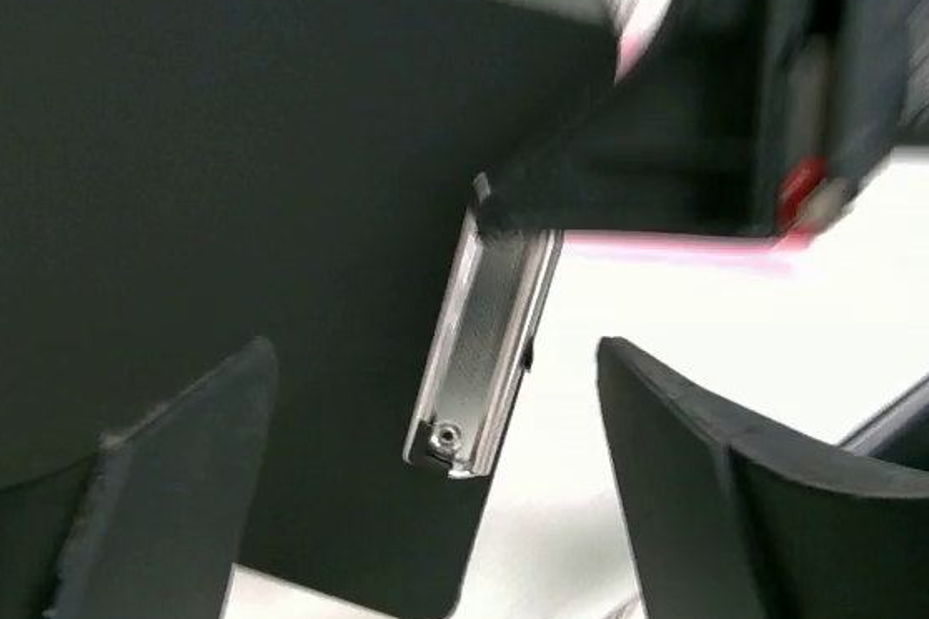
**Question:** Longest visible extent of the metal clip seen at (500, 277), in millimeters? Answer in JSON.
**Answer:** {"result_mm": 85}

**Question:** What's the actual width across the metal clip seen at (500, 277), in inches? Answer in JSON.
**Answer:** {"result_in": 1.3}

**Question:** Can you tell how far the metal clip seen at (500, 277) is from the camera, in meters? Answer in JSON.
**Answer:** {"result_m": 0.212}

